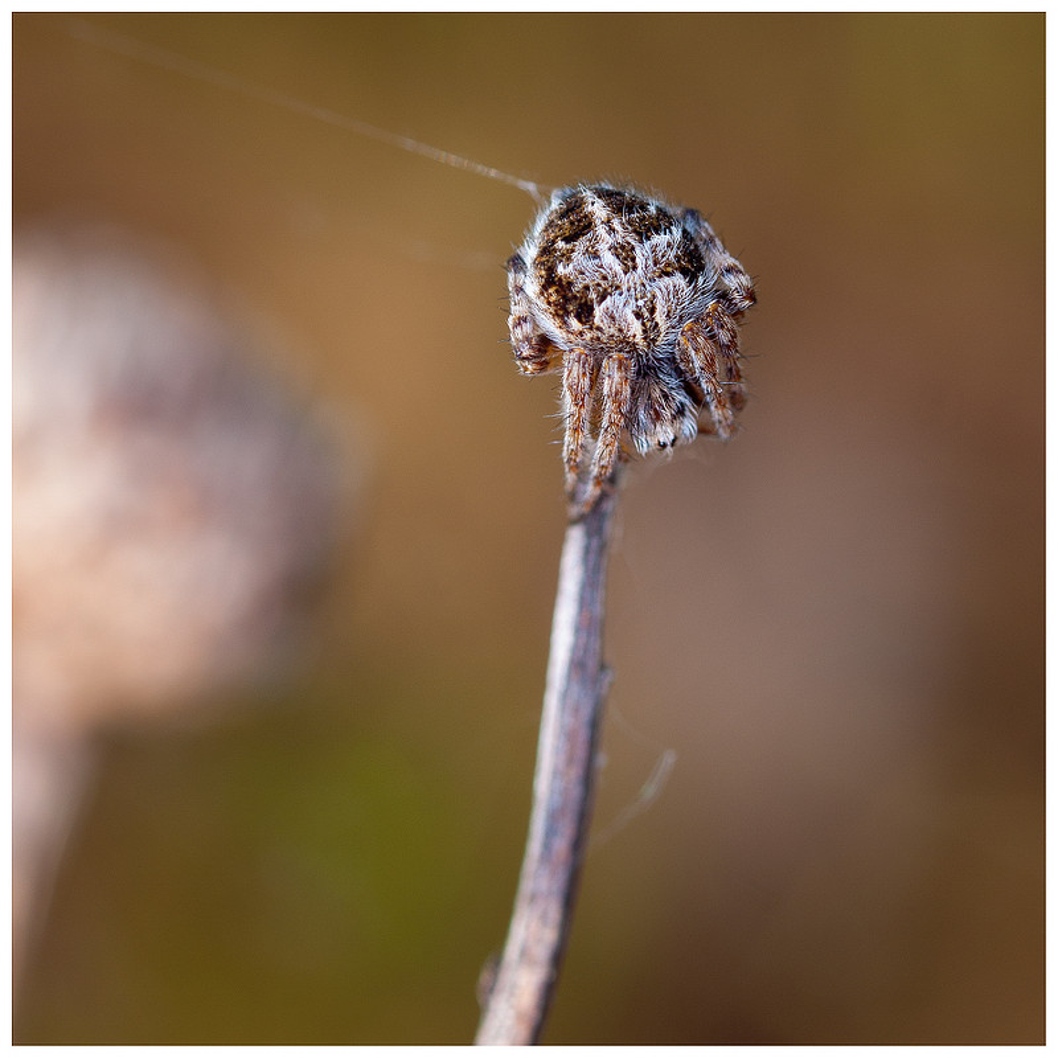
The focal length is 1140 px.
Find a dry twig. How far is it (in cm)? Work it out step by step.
Pixel: (558, 790)
Opposite edges: (519, 1044), (606, 492)
Size in the image = sqrt((606 - 519)^2 + (1044 - 492)^2) = 559 px
Real size ≈ 1.2 cm
Distance from the camera = focal length * real size / size in the image = 1140 * 1.2 / 559 = 2.4 cm
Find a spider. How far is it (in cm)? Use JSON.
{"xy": [628, 324], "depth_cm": 2.5}
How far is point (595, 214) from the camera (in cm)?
2.5
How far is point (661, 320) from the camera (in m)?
0.025
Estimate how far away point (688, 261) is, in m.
0.025
